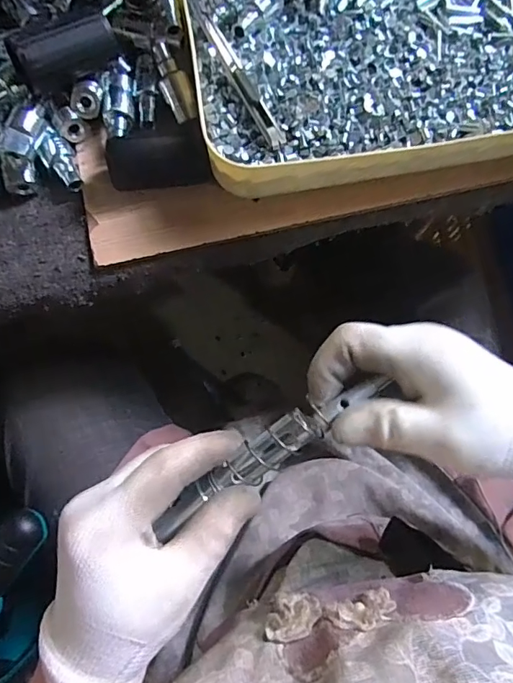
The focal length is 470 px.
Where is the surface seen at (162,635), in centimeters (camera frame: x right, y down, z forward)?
(-4.3, 13.5, 21.8)

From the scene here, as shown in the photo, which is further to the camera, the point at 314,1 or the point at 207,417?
the point at 207,417

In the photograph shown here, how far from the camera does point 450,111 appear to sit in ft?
0.96

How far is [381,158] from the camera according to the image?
29.3 centimetres

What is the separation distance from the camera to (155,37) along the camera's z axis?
317 mm

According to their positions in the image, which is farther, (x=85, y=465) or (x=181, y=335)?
(x=181, y=335)

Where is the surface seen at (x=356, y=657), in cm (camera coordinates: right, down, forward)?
(4.2, 13.3, 19.8)

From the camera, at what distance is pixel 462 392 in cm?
21.8

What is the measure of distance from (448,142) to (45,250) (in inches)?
10.65

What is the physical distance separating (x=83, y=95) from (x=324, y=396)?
252 millimetres

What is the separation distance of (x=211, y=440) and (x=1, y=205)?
0.23 m

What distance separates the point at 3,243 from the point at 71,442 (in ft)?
0.61

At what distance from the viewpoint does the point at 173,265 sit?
912 millimetres

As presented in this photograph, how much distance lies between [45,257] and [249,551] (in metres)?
0.28

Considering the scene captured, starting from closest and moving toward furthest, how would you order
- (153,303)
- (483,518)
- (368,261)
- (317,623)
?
(317,623), (483,518), (368,261), (153,303)

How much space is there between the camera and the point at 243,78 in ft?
0.97

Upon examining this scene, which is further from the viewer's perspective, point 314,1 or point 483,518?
point 483,518

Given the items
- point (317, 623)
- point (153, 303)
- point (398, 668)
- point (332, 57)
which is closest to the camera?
point (398, 668)

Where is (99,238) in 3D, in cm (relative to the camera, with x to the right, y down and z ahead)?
(-10.5, -6.9, 31.5)

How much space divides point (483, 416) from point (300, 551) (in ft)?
0.62

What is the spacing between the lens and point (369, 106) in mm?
301

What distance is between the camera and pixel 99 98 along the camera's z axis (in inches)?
12.34

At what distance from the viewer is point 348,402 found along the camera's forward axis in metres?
0.24
